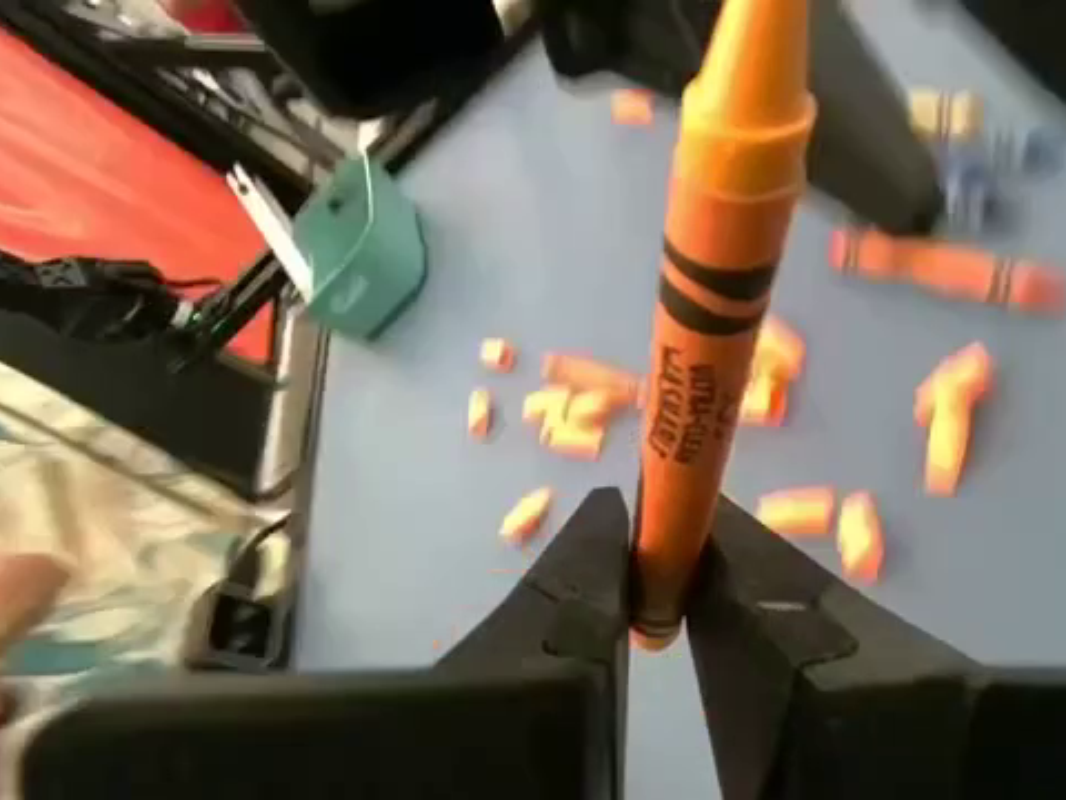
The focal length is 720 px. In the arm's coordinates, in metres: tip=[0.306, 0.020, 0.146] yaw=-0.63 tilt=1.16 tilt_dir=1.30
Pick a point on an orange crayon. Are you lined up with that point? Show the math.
Orange crayon: pixel (956, 270)
Spot straight below the gripper: (965, 723)
Error right in the image ≈ 0.045 m
Error up in the image ≈ 0.147 m
Image right, in the arm's axes = (cos(yaw), sin(yaw)) = (cos(-0.63), sin(-0.63)) = (0.808, -0.589)
Image up, in the arm's axes = (-sin(yaw), cos(yaw)) = (0.589, 0.808)
Move = error right × image right + error up × image up = 0.045 × (0.808, -0.589) + 0.147 × (0.589, 0.808) = (0.123, 0.092) m
New position = tip + move = (0.306, 0.020) + (0.123, 0.092) = (0.429, 0.112) m
Length of the move = √(0.123² + 0.092²) = 0.154 m
Lined up (within 0.02 m)? 0.154 ≥ 0.02, so no
